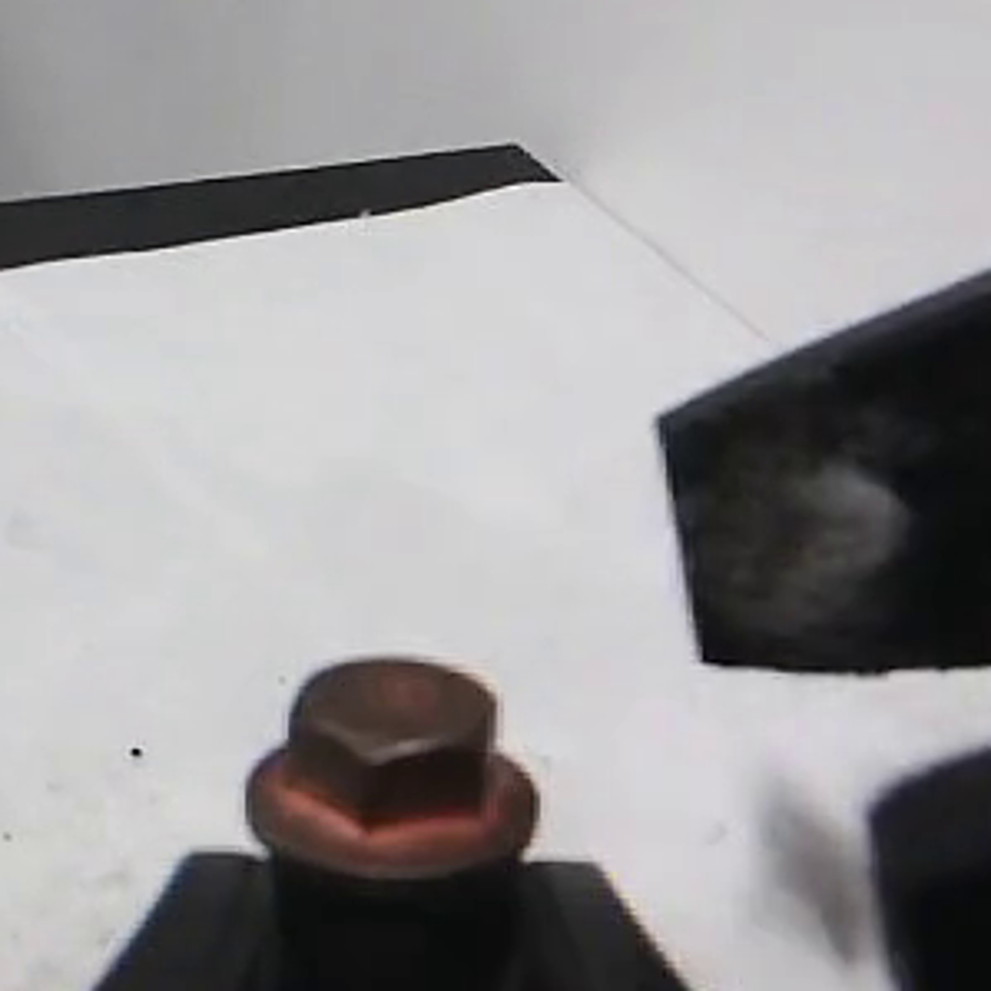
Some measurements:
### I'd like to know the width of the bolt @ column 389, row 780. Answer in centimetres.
1.8

